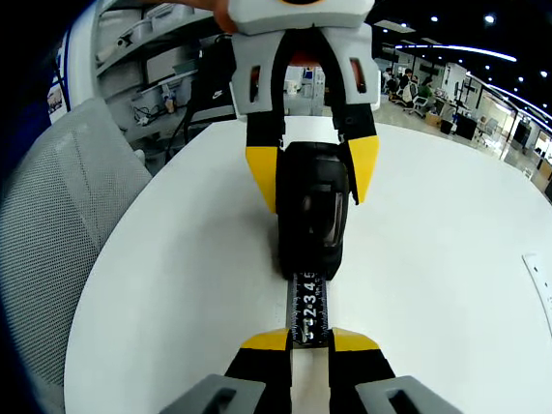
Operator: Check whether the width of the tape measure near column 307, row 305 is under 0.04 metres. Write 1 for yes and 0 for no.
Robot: 1
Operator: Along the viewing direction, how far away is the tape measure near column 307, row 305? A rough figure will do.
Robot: Roughly 13 centimetres
